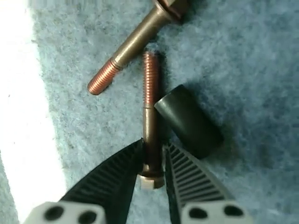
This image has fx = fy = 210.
depth at the copper bolt located at (151, 98):
11.4cm
the black sleeve located at (189, 121) length estimate:
3.5cm
the black sleeve located at (189, 121) width:
1.8cm
the black sleeve located at (189, 121) observed depth:
10.1cm
